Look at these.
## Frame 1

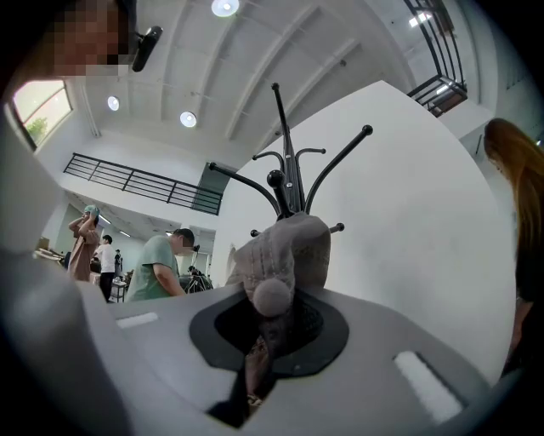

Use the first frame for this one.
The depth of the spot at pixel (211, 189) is 4.30m.
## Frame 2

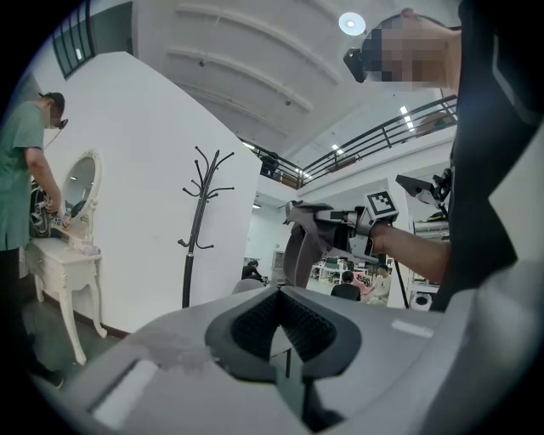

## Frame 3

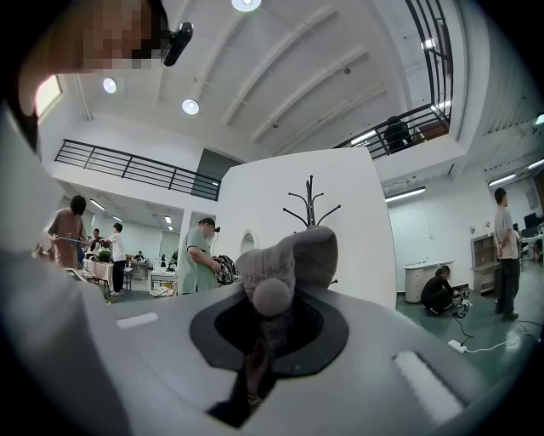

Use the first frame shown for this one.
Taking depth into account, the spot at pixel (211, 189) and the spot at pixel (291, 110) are 4.20m apart.
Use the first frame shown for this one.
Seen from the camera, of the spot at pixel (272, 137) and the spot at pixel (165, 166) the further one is the spot at pixel (272, 137).
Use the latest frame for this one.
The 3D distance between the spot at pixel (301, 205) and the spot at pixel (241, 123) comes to 5.62m.
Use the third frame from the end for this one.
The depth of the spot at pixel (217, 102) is 3.46m.
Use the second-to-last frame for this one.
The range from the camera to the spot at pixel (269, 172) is 3.44m.
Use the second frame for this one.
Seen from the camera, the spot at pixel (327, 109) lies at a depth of 3.27m.
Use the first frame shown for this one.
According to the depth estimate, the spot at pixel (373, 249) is 0.31m from the camera.
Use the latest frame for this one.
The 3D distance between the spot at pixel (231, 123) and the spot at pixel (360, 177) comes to 6.08m.
